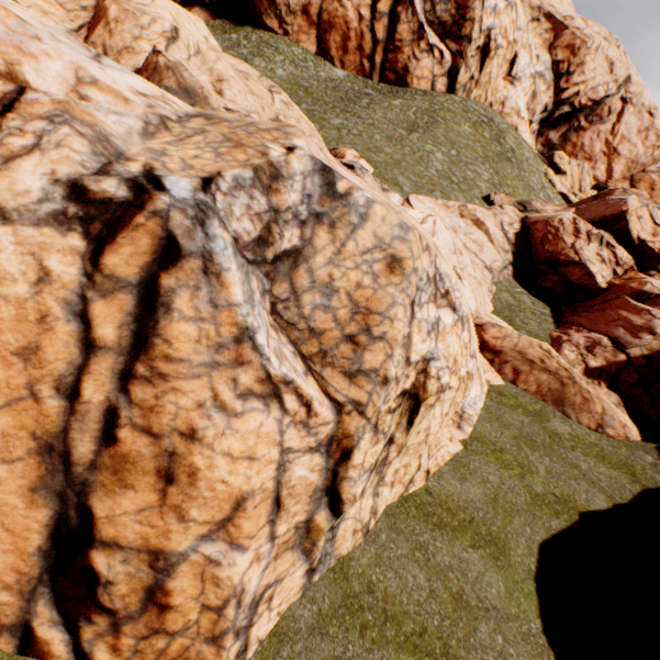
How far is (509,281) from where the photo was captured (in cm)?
2201

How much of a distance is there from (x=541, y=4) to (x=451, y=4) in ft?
85.1

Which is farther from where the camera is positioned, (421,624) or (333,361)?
(421,624)

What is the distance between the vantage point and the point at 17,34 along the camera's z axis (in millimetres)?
5743

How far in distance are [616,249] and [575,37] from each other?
155ft

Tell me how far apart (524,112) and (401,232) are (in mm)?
57258

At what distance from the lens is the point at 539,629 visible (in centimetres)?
784

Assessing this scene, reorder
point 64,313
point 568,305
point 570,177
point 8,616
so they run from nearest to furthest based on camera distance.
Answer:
point 64,313
point 8,616
point 568,305
point 570,177

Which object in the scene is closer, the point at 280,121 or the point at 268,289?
the point at 268,289

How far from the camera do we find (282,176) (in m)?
6.56

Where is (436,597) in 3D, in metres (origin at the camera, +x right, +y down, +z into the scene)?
(2.38, 6.02, 7.86)

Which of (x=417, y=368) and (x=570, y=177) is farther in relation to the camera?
(x=570, y=177)

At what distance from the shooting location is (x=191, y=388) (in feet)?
17.4

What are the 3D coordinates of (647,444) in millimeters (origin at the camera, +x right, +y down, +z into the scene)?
(11934, 4308, 13294)

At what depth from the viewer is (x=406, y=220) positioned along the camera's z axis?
8045 mm

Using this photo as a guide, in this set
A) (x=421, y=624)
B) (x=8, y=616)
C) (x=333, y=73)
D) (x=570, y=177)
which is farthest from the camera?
(x=570, y=177)

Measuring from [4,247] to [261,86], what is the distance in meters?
20.5

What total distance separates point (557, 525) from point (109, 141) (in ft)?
45.8

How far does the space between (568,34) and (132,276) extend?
69.3m

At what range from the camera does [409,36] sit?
36202 millimetres

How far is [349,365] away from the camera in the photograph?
262 inches

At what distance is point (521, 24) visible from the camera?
4229 centimetres

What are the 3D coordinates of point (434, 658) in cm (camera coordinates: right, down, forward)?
(209, 659, 701)
